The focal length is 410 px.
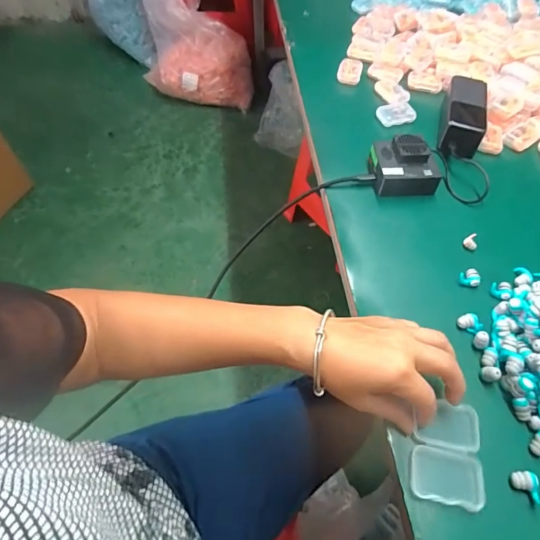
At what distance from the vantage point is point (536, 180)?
52.0 centimetres

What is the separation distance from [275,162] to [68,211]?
746 millimetres

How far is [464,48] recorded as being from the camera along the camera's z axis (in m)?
0.618

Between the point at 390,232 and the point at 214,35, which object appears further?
the point at 214,35

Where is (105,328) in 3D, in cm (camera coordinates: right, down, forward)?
(-13.3, 4.4, 35.9)

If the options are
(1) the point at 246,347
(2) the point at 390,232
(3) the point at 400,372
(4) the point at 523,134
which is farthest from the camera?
(4) the point at 523,134

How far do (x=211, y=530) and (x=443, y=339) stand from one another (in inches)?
14.25

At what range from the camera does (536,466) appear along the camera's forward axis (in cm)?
34.2

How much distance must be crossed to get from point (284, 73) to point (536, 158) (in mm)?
1312

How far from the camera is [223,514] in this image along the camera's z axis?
0.527m

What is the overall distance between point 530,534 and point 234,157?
1.591m

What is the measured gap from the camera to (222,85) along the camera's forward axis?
5.582 ft

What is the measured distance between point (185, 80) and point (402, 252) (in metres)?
1.505

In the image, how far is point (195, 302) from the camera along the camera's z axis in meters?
0.371

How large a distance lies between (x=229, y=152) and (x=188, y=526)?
4.936ft

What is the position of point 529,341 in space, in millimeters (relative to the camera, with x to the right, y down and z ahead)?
(248, 66, 375)

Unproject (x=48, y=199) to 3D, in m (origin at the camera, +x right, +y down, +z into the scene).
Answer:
(-0.770, -0.263, 1.496)

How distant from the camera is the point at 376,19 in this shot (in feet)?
2.349

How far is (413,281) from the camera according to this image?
439 millimetres

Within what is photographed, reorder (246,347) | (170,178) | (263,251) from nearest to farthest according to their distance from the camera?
1. (246,347)
2. (263,251)
3. (170,178)

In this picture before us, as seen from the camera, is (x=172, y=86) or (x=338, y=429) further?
(x=172, y=86)

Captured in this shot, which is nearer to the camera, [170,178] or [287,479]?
[287,479]

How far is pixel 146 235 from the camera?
1.409 m
